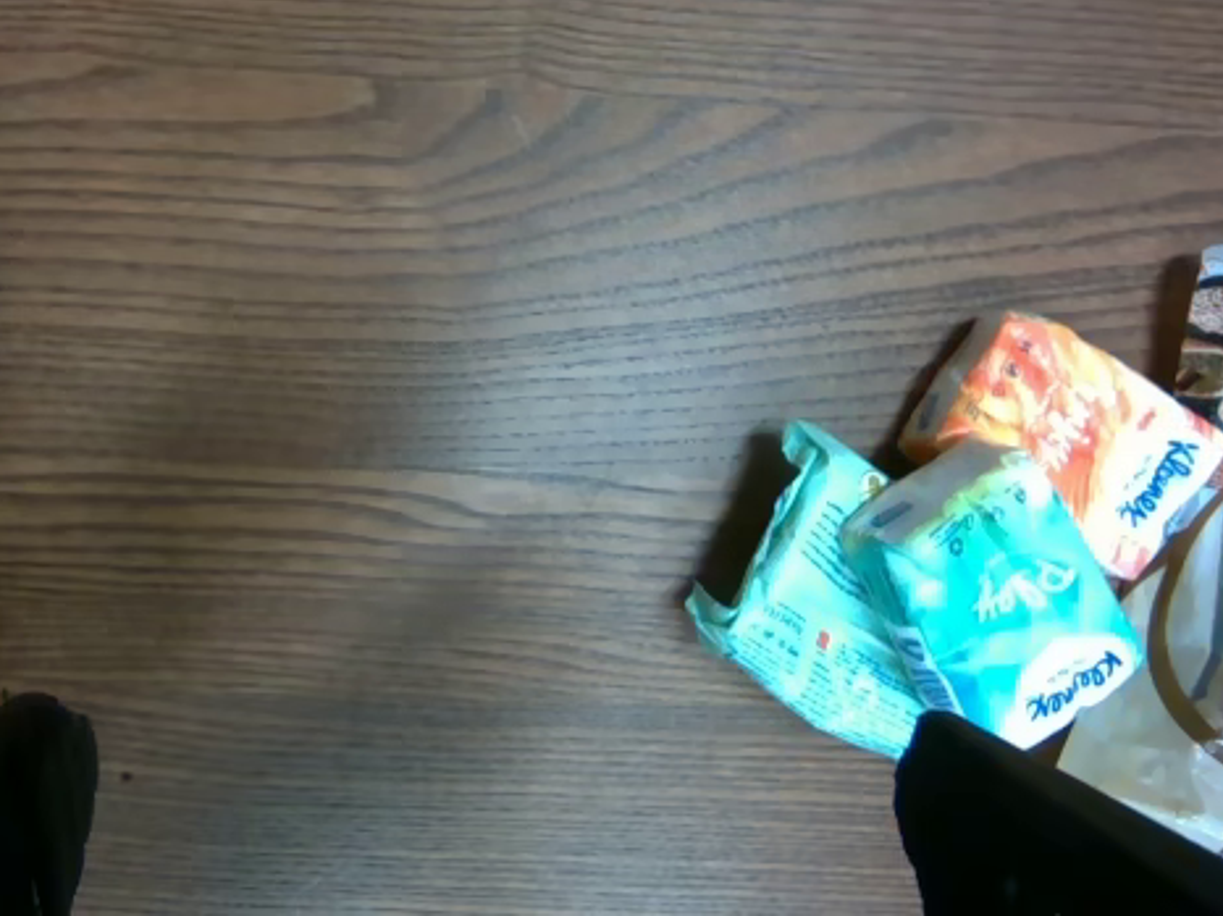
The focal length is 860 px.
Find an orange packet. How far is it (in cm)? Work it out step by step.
Pixel: (1037, 392)
Endpoints: (945, 366), (1177, 509)
Apparent span = √((1177 - 945)² + (509 - 366)²) = 273 px
True span ≈ 7.9 cm
Depth = focal length · true span / apparent span = 860 · 7.9 / 273 = 24.9 cm
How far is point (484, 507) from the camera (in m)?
0.269
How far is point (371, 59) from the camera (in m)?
0.267
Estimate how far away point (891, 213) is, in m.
0.274
